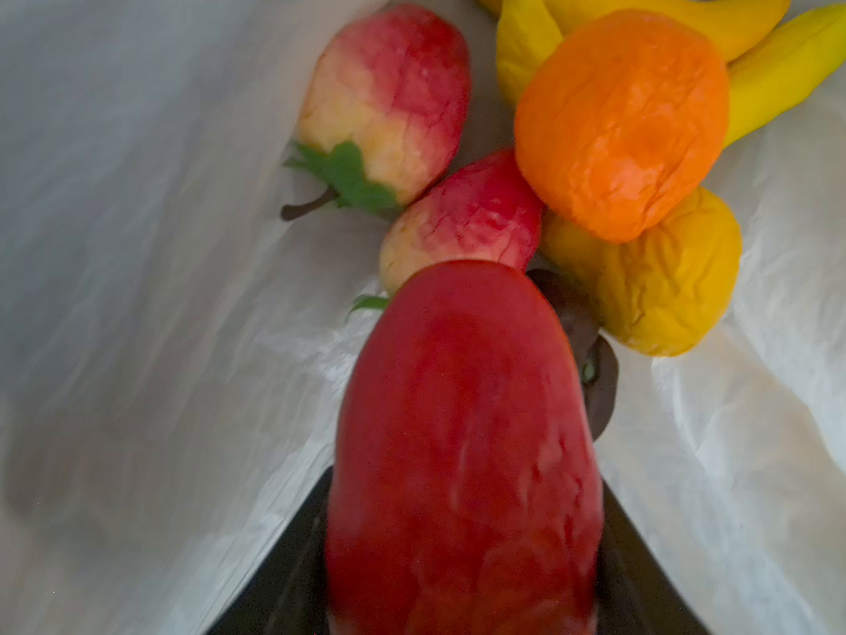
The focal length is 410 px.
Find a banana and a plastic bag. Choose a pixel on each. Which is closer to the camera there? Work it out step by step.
Banana: pixel (802, 51), depth ≈ 17.8 cm
Plastic bag: pixel (163, 472), depth ≈ 15.5 cm
Comparison: 15.5 < 17.8
Closer: plastic bag
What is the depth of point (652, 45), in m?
0.106
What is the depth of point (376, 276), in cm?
16.8
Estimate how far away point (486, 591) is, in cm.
5.8
